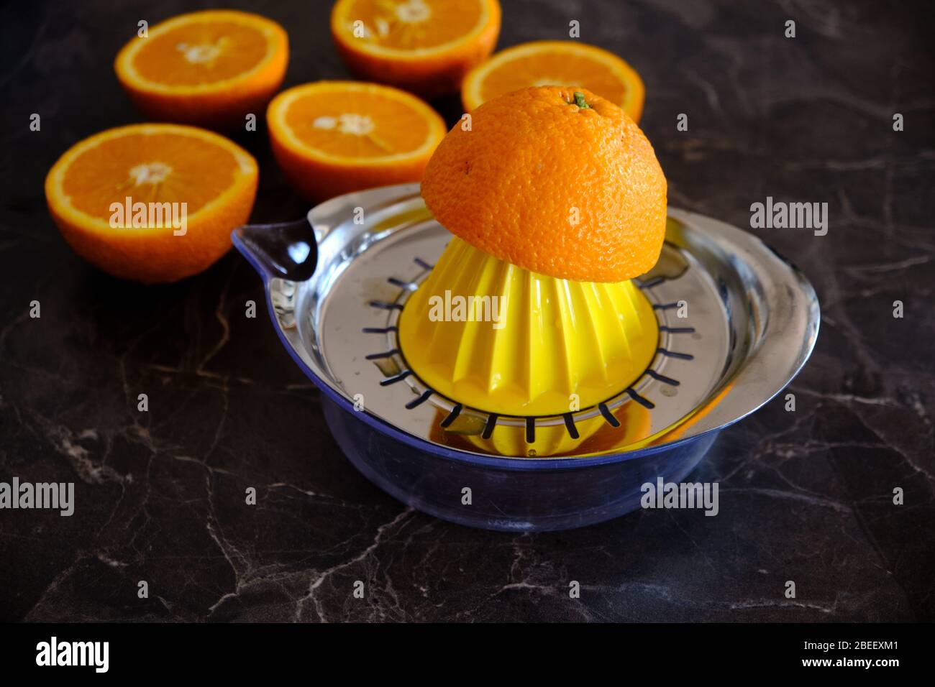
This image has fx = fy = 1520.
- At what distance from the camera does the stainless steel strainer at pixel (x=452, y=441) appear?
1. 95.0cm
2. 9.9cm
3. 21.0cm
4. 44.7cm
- 4. 44.7cm
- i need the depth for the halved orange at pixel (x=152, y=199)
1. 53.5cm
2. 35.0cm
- 1. 53.5cm
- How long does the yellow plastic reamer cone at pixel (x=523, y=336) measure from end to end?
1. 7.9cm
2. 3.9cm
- 1. 7.9cm
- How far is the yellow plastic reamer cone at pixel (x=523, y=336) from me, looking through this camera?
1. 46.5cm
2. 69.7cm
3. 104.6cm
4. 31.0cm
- 1. 46.5cm
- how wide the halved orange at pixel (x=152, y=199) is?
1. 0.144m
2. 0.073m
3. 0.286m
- 2. 0.073m
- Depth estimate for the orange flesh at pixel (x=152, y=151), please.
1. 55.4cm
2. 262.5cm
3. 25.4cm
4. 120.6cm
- 1. 55.4cm
